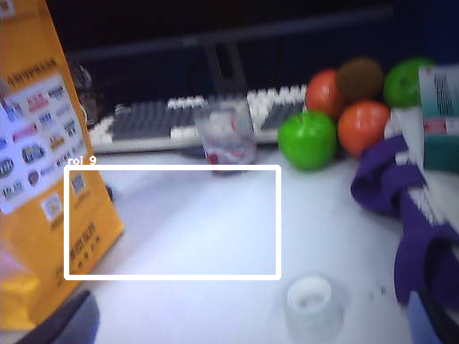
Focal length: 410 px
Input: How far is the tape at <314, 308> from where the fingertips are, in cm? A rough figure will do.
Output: around 25 centimeters
